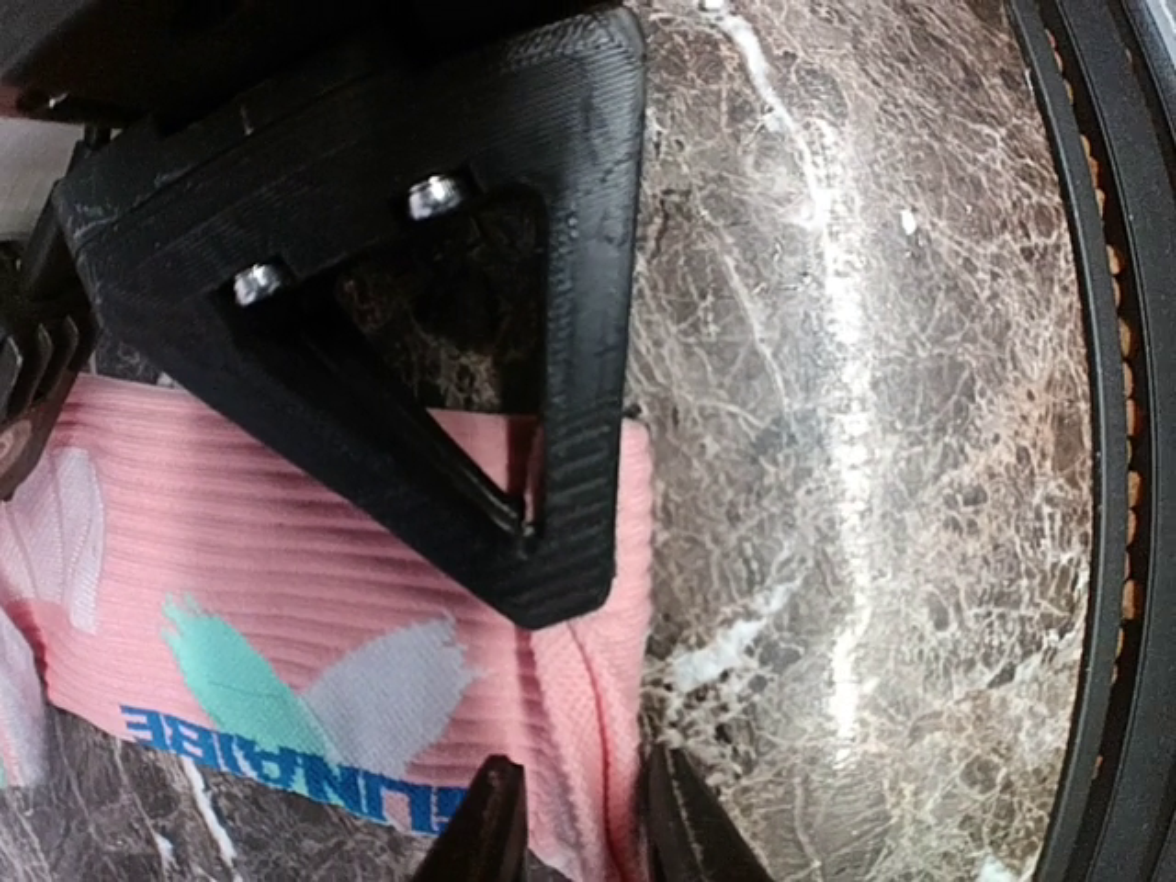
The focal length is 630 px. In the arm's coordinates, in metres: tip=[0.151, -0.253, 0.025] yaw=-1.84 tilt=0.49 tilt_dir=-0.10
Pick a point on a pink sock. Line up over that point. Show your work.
Pink sock: pixel (206, 605)
Spot straight below the gripper: (590, 766)
Error right in the picture ≈ -0.076 m
Error up in the picture ≈ 0.025 m
Picture right, in the arm's axes = (cos(yaw), sin(yaw)) = (cos(-1.84), sin(-1.84)) = (-0.266, -0.964)
Picture up, in the arm's axes = (-sin(yaw), cos(yaw)) = (0.964, -0.266)
Move = error right × picture right + error up × picture up = -0.076 × (-0.266, -0.964) + 0.025 × (0.964, -0.266) = (0.044, 0.067) m
New position = tip + move = (0.151, -0.253) + (0.044, 0.067) = (0.195, -0.186) m
Length of the move = √(0.044² + 0.067²) = 0.080 m
Lined up to begin with (within 0.02 m)? 0.080 ≥ 0.02, so no
